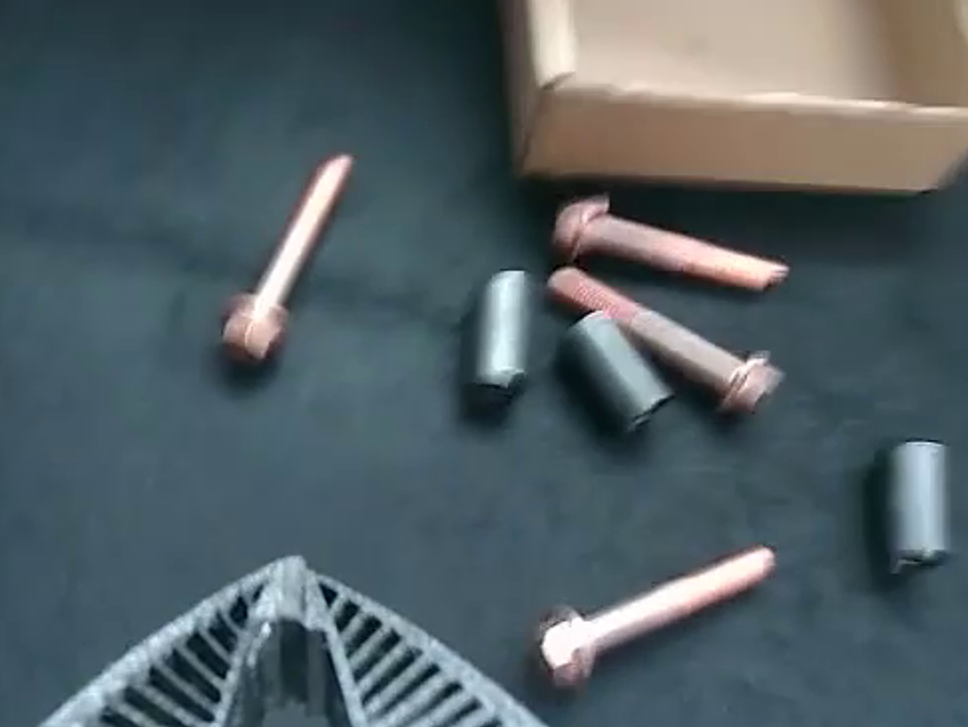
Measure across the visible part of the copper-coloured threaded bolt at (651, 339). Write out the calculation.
Real size ≈ 7.3 cm
Endpoints: (552, 295), (770, 393)
Size in pixels = √((770 − 552)² + (393 − 295)²) = 239 px
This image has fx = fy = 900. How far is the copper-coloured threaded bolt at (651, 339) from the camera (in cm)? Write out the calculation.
Distance = focal length × real size / size in pixels = 900 × 7.3 / 239 = 27.5 cm
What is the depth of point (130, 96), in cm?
32.5
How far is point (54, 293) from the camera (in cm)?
28.6
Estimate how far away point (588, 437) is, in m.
0.282
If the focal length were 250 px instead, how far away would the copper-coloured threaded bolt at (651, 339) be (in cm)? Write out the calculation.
Distance = focal length × real size / size in pixels = 250 × 7.3 / 239 = 7.6 cm
